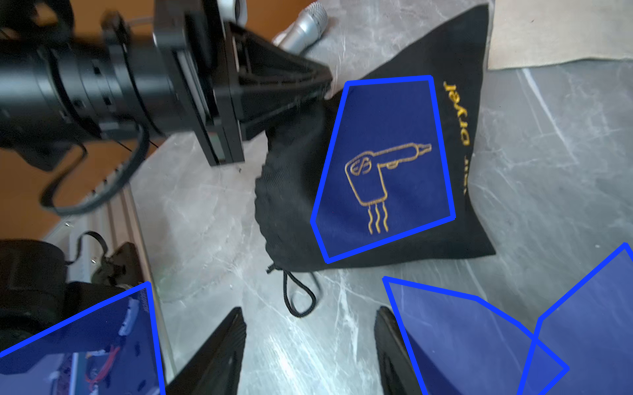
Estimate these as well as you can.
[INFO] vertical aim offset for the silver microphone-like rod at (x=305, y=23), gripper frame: 159 mm up
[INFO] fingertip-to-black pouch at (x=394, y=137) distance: 137 mm
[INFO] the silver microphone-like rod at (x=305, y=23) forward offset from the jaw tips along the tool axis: 388 mm
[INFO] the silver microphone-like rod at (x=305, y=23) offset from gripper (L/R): 10 mm left
